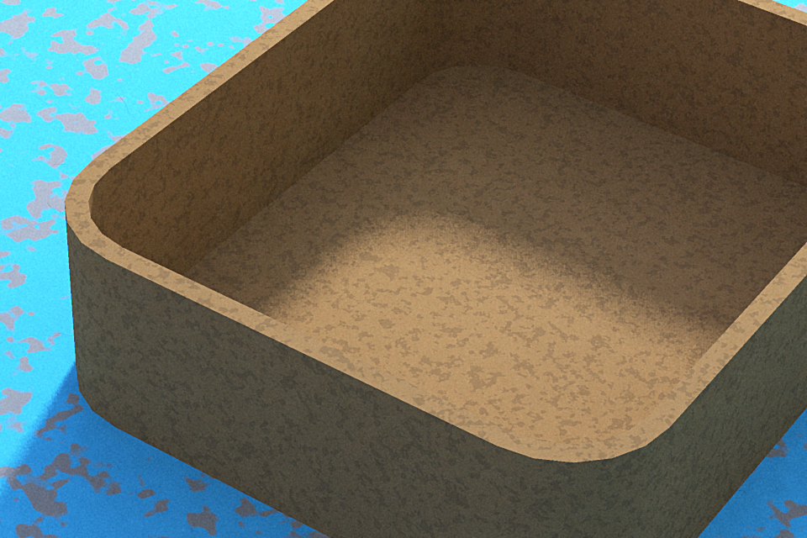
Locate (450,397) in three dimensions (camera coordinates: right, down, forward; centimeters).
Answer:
(1.5, 4.1, 80.7)

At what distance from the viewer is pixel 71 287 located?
781 millimetres

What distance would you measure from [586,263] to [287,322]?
0.108 meters

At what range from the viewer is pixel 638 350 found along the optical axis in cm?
82.7

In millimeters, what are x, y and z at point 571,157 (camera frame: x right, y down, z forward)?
(61, -41, 910)

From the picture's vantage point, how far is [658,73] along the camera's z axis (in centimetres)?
91.2

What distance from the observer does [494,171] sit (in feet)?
2.960

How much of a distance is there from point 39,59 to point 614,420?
0.944 ft

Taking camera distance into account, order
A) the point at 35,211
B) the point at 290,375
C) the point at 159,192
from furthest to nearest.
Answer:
the point at 35,211 → the point at 159,192 → the point at 290,375

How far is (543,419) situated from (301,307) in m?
0.095

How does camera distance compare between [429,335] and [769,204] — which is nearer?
[429,335]

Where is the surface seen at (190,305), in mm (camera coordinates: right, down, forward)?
(-63, 11, 740)

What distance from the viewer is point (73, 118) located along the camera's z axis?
3.035 ft

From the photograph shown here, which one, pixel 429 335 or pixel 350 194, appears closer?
pixel 429 335

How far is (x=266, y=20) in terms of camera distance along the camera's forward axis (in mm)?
980

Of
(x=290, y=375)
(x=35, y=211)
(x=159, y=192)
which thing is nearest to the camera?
(x=290, y=375)

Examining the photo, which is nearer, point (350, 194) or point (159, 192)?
point (159, 192)

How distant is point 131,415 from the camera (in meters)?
0.787

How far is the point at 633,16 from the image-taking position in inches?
35.64

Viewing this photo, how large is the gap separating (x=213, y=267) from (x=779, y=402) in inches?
7.90

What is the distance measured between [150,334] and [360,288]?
0.110m

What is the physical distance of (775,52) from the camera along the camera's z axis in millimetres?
877

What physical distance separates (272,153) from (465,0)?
11.2 centimetres
